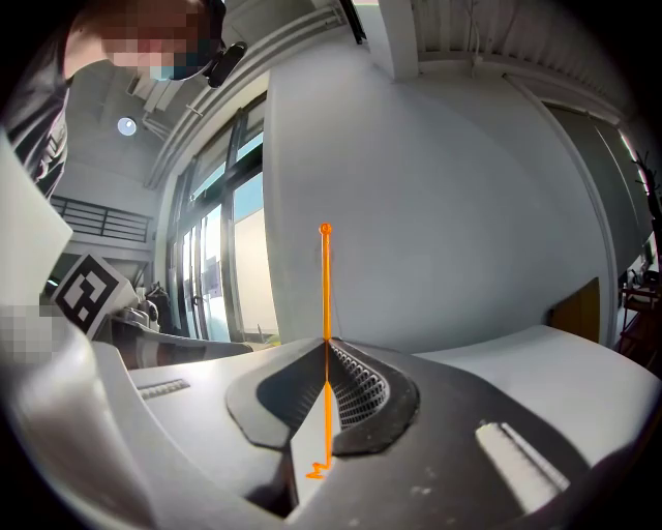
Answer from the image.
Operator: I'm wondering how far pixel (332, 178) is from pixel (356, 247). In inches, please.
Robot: ~16.7 in.
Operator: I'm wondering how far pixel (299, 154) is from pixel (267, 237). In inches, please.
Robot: ~23.7 in.
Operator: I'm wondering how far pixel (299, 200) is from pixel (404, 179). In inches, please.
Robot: ~23.4 in.
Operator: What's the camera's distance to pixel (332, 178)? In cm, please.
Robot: ~81.8 cm.
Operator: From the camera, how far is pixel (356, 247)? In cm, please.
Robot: ~74.5 cm.
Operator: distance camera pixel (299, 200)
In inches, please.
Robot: ~35.2 in.
